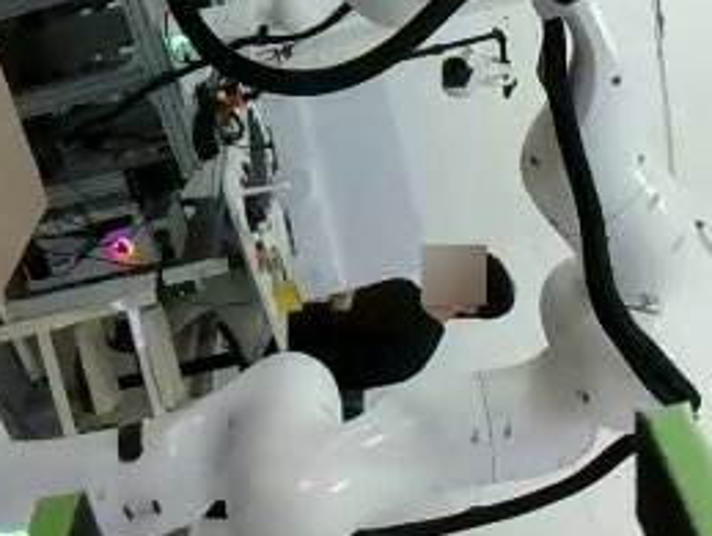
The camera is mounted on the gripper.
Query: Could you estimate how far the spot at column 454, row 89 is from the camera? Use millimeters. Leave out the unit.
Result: 3876
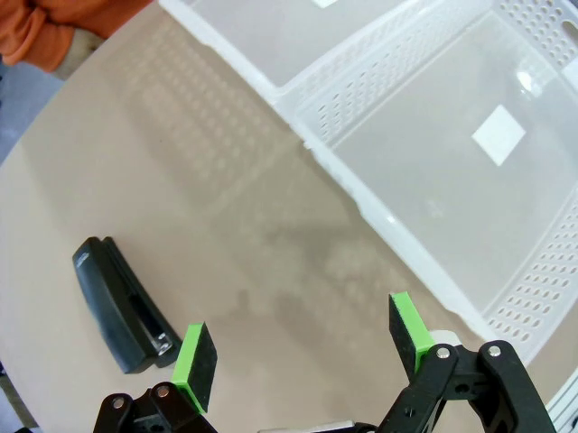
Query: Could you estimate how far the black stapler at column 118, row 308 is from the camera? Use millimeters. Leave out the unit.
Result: 208
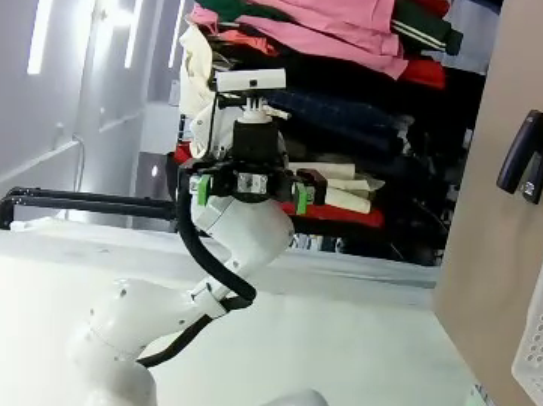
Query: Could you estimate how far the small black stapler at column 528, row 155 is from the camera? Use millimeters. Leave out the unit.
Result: 635
